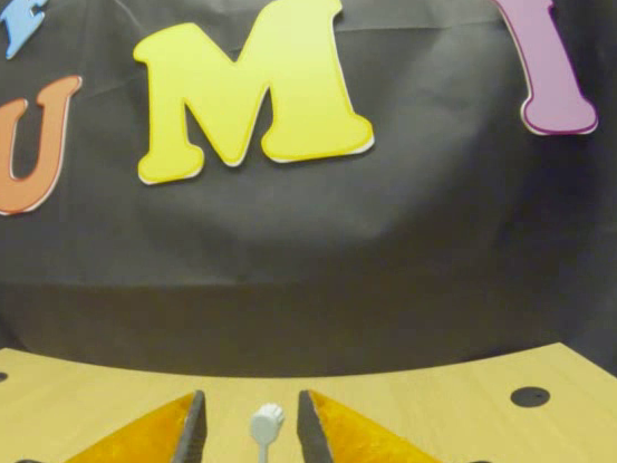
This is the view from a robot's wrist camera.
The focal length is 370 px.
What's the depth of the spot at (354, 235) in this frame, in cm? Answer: 45.7 cm
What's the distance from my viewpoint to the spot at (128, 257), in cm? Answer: 49.6 cm
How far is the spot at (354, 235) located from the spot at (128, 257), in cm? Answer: 33.7 cm
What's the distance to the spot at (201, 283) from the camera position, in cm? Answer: 48.7 cm
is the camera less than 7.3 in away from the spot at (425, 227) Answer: no
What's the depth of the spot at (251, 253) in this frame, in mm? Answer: 476 mm
